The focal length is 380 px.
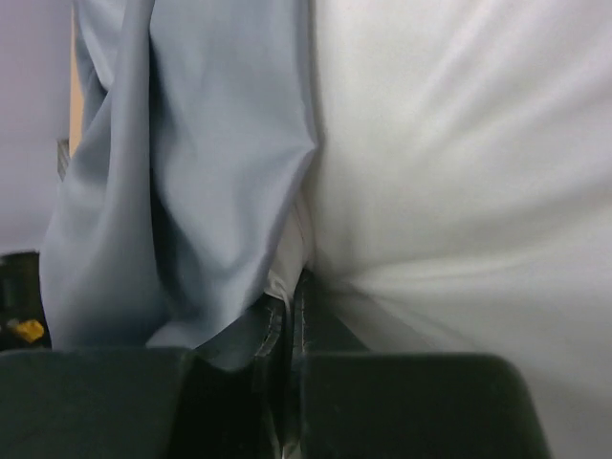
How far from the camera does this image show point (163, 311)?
0.177 m

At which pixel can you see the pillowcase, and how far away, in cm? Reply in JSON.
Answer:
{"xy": [220, 143], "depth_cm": 16.1}

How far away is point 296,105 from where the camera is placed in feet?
0.477

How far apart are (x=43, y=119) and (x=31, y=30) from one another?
14.4cm

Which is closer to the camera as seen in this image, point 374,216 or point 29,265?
point 374,216

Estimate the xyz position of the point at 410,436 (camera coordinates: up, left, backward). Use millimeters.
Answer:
(-16, -8, -29)

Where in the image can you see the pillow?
[469, 154]

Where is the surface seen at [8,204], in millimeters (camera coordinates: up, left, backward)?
(53, 564, -702)

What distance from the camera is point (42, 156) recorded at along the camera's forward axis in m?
0.677

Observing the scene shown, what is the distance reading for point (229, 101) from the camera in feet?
0.528

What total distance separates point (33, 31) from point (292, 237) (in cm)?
63.5

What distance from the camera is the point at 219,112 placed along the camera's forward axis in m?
0.163

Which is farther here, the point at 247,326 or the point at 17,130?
the point at 17,130

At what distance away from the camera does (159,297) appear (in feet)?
0.582

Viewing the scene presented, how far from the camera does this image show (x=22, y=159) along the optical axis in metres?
0.662

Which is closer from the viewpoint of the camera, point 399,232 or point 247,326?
point 247,326

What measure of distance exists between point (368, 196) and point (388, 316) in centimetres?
4.5

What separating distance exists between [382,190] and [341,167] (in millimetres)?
18

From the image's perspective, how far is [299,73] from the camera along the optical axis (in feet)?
0.475
